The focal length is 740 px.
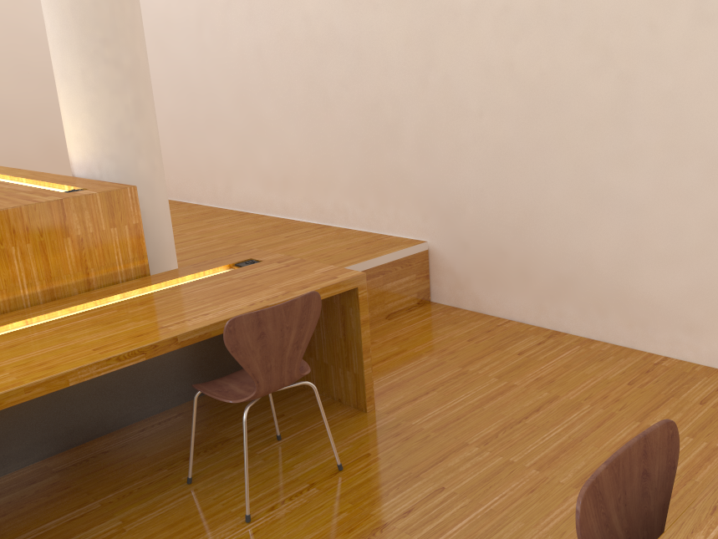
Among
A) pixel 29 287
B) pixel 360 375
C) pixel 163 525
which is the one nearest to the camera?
pixel 163 525

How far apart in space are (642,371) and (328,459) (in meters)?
1.52

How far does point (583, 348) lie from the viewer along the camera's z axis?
3.61 m

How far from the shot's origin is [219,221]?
5384mm

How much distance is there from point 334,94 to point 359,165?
0.47 m

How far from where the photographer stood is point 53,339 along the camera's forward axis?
8.07 feet

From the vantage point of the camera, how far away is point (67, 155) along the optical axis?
6536 mm

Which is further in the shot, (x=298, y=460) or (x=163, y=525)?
(x=298, y=460)

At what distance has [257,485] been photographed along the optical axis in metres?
2.63

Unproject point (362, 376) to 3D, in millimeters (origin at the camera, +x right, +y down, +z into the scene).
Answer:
(14, 445, 3075)

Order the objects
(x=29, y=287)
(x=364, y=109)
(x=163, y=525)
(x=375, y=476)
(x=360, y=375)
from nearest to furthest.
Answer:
(x=163, y=525) → (x=375, y=476) → (x=29, y=287) → (x=360, y=375) → (x=364, y=109)

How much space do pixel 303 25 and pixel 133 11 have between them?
1.52 metres

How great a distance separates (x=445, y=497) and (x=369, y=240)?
89.4 inches

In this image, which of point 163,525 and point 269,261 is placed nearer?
point 163,525

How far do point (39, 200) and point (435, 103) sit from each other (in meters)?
2.16

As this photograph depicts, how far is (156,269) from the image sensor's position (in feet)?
12.1

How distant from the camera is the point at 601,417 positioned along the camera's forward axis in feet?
9.59

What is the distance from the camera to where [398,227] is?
14.9ft

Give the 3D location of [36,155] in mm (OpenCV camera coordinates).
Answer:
(-2720, -965, 6355)

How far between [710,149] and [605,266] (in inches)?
29.4

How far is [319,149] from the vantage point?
16.1ft

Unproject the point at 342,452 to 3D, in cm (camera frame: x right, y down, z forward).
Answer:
(-6, 70, 281)
